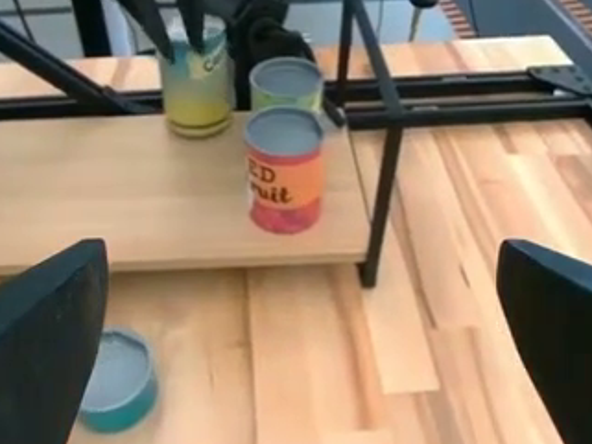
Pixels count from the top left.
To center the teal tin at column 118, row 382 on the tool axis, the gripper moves 10.5 cm left and 23.6 cm down.
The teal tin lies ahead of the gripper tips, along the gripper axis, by 24.1 cm.
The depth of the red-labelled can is 45.9 cm.
